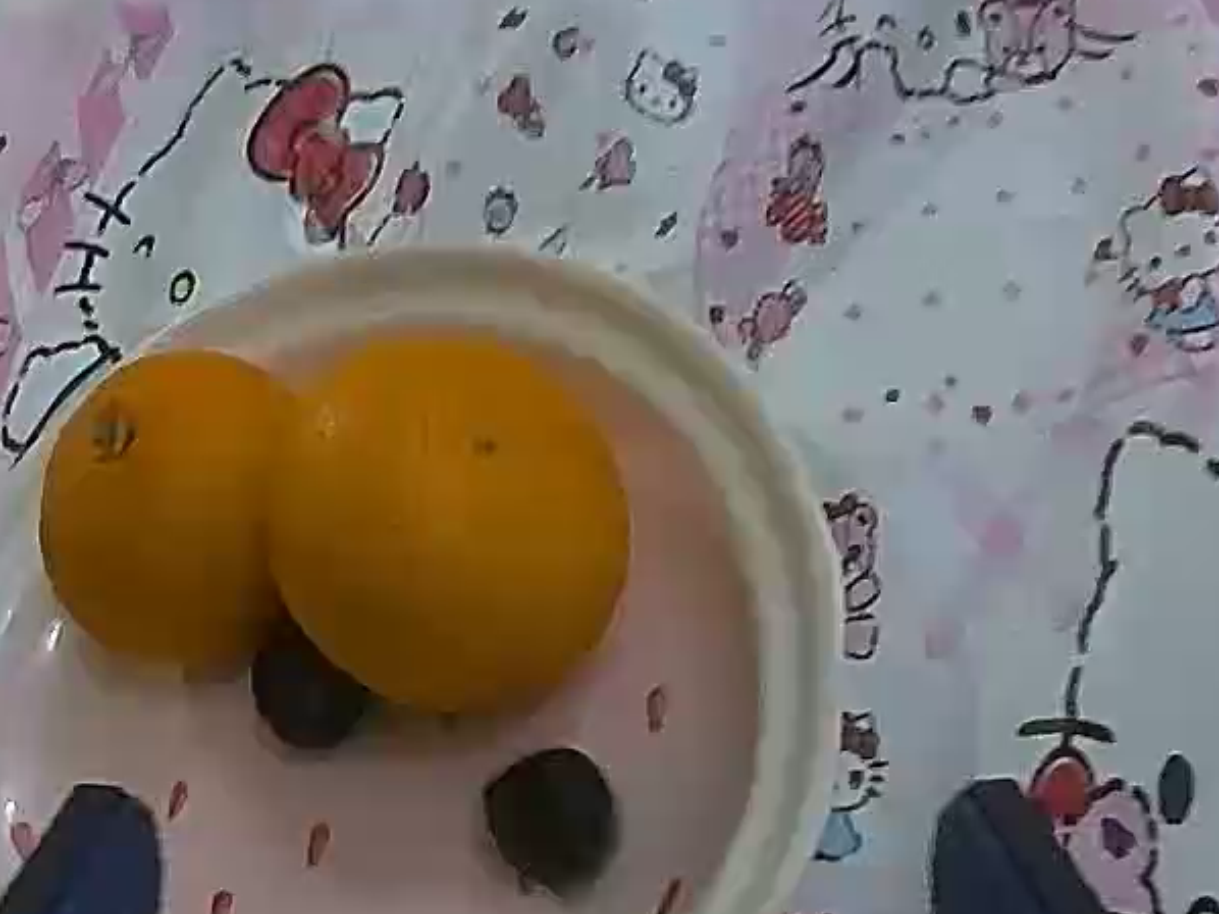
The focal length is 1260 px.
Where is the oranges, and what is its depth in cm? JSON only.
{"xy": [160, 506], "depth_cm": 22.1}
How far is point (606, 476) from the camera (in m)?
0.212
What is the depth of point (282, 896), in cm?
22.6
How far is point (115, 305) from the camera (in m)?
0.316
